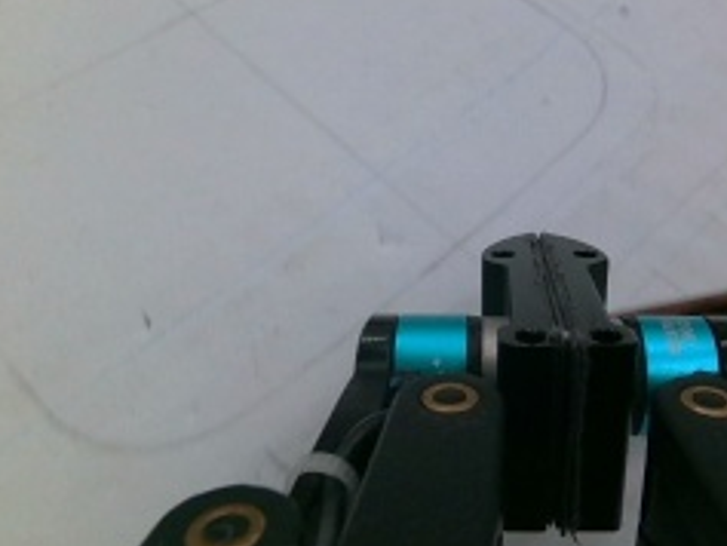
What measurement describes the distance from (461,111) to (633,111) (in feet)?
0.132

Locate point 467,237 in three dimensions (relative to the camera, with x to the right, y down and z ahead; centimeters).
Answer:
(2.2, -0.7, 13.6)

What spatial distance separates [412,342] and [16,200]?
0.112 meters

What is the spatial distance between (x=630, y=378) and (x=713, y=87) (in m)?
0.114

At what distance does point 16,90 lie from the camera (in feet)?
0.565

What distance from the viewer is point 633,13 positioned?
165mm

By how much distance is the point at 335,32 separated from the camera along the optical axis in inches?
6.76

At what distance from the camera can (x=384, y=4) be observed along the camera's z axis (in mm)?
175

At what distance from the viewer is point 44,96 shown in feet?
0.557

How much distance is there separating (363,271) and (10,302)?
0.224 ft

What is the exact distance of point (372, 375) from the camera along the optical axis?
0.077 metres

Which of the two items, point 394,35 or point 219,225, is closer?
point 219,225

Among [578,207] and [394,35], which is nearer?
[578,207]

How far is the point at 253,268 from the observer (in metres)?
0.138

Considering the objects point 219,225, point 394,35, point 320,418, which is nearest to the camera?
point 320,418

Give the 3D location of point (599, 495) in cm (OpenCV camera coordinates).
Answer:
(2.6, 2.5, 7.1)

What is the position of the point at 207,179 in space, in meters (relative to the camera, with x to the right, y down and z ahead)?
(-0.033, -0.020, 0.151)

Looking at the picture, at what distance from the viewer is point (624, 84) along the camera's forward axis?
5.99 inches

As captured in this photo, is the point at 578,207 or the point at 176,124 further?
the point at 176,124

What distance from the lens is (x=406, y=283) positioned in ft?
0.434

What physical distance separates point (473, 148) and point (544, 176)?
17 millimetres

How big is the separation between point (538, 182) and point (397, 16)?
0.208 feet

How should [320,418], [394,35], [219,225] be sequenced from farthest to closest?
[394,35] > [219,225] > [320,418]
